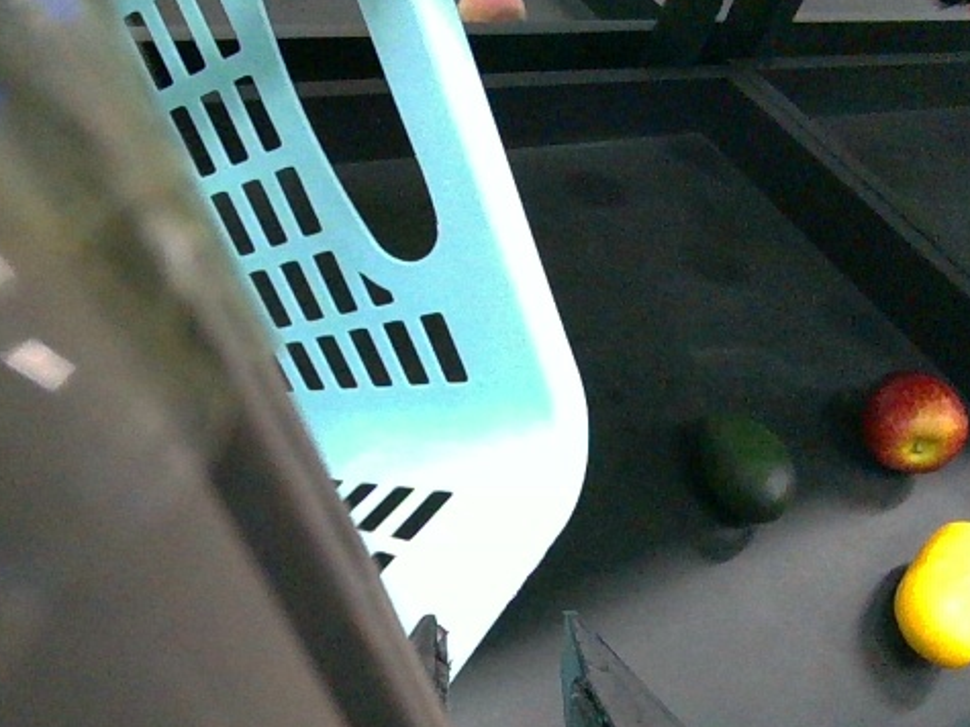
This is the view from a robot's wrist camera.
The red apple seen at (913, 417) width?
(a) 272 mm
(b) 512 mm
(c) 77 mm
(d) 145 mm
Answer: (c)
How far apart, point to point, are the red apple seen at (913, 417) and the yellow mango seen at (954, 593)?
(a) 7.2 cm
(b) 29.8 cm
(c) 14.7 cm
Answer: (c)
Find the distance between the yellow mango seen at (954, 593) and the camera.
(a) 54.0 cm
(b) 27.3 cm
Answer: (a)
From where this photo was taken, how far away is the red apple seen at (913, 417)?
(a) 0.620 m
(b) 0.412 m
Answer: (a)
